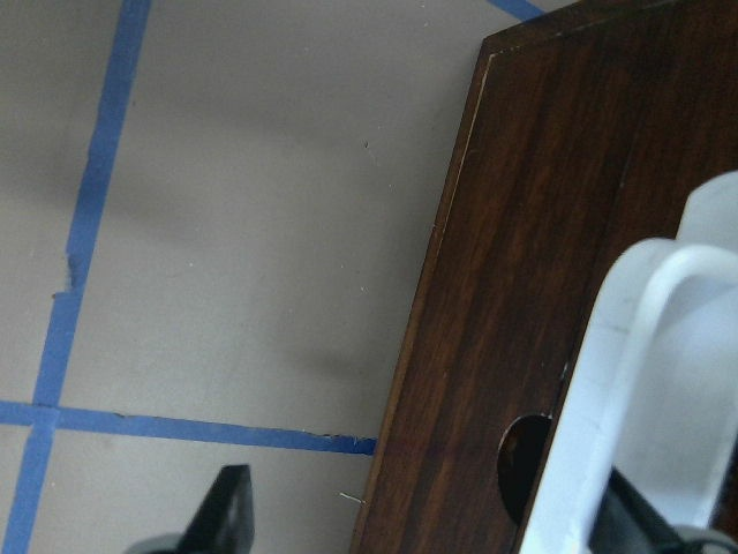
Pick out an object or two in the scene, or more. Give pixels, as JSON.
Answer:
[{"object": "handle", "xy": [646, 380]}]

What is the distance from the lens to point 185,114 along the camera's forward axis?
0.224 metres

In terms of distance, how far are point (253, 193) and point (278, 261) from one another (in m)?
0.034

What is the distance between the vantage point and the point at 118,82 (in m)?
0.212

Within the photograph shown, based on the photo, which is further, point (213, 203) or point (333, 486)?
point (333, 486)

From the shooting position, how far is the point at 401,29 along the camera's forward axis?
0.830 feet

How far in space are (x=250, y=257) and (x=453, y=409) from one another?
0.114 meters

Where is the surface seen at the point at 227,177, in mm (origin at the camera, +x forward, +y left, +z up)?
(236, 65, 43)

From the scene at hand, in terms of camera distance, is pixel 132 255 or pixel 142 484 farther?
pixel 142 484

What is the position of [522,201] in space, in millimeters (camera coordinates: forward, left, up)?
(217, -60, 29)

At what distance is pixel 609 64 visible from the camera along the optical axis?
7.44 inches

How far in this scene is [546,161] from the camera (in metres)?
0.210

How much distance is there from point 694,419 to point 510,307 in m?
0.089

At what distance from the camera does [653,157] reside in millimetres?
165

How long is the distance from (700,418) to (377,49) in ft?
0.661

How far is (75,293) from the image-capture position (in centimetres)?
22.1

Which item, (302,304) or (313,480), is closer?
(302,304)

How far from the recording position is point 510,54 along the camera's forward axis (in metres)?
0.246
